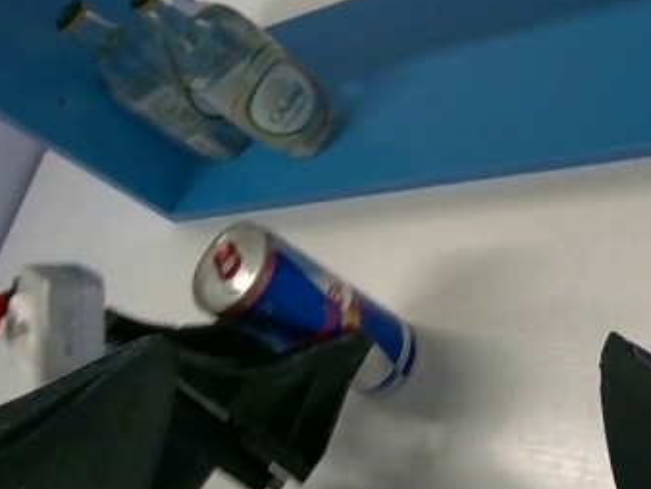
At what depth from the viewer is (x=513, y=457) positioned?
38.3 centimetres

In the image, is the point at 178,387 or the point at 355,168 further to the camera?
the point at 355,168

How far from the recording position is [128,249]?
72.9 cm

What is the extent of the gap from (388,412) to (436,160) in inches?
6.70

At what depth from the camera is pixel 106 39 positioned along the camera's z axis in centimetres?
58.8

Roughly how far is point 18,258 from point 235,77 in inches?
18.14

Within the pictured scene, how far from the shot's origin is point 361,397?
0.467m

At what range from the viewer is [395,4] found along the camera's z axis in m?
0.614

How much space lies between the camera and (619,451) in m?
0.128

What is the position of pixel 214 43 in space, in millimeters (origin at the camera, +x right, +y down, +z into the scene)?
(-73, -135, 522)

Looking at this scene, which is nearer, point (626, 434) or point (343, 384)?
point (626, 434)

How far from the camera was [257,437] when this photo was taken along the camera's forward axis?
0.362 m

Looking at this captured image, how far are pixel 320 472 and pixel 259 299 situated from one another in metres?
0.147

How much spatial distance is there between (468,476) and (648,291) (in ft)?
0.445

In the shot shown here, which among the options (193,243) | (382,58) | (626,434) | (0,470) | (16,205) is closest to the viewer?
(0,470)

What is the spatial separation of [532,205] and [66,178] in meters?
0.614

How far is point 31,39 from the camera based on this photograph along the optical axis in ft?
1.961

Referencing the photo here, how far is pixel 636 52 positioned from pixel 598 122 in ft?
0.163

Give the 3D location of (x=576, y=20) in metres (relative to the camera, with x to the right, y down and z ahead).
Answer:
(0.162, -0.145, 0.477)

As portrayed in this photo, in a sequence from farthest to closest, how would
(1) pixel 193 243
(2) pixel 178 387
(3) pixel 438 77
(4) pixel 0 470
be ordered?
1. (1) pixel 193 243
2. (3) pixel 438 77
3. (2) pixel 178 387
4. (4) pixel 0 470

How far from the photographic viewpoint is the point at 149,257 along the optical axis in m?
0.700

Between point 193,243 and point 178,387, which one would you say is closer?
point 178,387

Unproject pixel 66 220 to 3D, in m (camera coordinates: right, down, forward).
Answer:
(-0.275, -0.025, 0.844)
